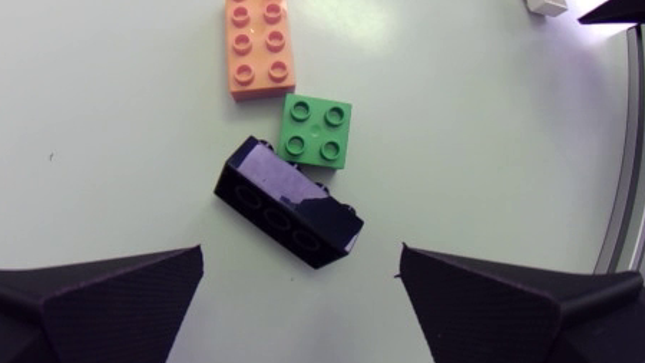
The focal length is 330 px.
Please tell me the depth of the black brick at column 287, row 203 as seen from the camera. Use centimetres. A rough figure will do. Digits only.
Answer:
13
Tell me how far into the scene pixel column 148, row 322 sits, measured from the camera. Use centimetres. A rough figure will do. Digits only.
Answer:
7
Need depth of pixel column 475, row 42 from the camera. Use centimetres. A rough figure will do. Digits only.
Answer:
18
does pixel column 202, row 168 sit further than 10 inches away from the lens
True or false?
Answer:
False
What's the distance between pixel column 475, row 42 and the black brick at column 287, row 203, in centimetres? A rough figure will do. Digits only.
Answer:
16
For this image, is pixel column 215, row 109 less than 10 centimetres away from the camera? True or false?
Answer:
False
